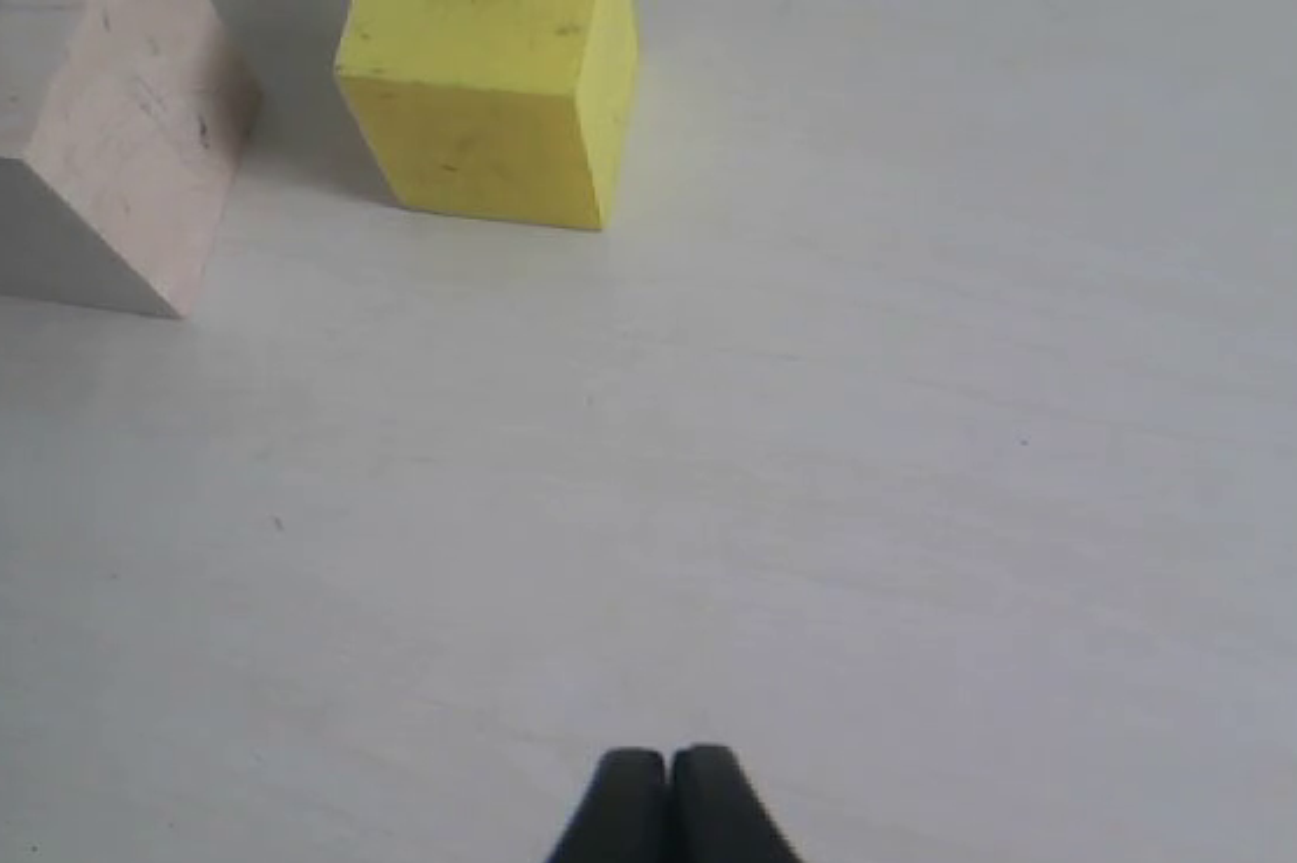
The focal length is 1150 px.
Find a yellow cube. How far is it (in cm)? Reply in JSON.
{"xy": [488, 103], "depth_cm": 27.9}
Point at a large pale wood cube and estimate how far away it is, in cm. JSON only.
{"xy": [80, 127], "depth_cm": 27.0}
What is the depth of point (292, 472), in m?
0.313
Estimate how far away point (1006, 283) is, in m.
0.314
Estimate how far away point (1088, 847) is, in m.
0.270
